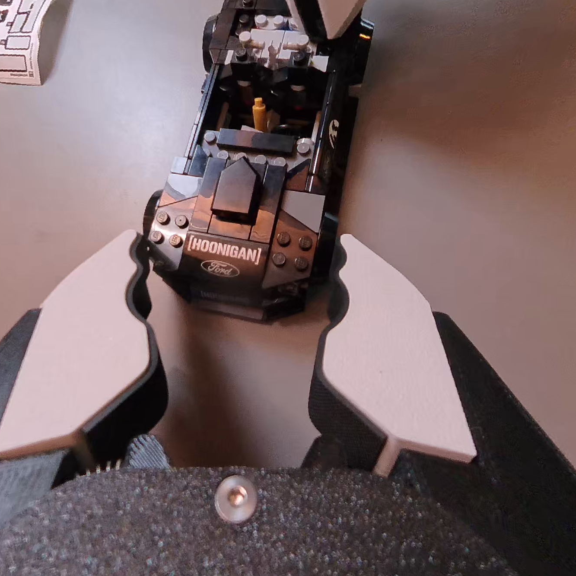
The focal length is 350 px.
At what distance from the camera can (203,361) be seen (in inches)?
5.88

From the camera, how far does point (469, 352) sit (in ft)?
0.279

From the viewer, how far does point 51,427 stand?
0.192ft

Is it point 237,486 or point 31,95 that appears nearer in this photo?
point 237,486

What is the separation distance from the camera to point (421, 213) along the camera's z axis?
6.29 inches

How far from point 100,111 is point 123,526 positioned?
20.1 centimetres

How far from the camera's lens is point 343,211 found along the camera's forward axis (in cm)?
16.1

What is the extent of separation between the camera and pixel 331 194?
15.5 cm

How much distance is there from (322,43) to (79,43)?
151 millimetres

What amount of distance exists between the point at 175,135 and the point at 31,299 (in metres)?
0.109

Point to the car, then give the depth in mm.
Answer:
(250, 186), 124 mm

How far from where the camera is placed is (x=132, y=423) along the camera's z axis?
68 mm

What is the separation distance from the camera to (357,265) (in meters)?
0.108

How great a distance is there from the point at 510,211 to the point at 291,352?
11.0cm

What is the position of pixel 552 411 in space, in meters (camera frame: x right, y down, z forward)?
(0.094, 0.043, 0.144)

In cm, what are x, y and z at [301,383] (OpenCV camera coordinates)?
(0.4, 3.7, 14.7)

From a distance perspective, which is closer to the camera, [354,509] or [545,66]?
[354,509]

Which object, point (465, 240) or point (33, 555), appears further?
point (465, 240)
